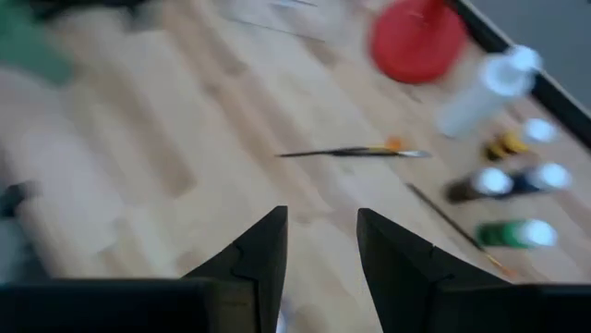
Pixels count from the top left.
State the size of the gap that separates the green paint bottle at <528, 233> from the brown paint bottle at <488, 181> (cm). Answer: ~3.2 cm
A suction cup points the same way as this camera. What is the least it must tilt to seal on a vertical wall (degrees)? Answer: ~75°
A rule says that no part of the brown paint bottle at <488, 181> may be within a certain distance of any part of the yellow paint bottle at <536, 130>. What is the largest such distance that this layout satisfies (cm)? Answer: ~5.4 cm
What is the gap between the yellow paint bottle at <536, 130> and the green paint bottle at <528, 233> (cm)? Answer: ~8.6 cm
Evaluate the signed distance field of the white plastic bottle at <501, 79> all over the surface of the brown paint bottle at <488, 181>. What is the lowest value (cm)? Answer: ~6.6 cm
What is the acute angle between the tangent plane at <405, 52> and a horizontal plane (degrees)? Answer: ~10°
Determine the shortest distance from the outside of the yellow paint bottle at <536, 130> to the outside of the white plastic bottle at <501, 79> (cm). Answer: ~2.6 cm
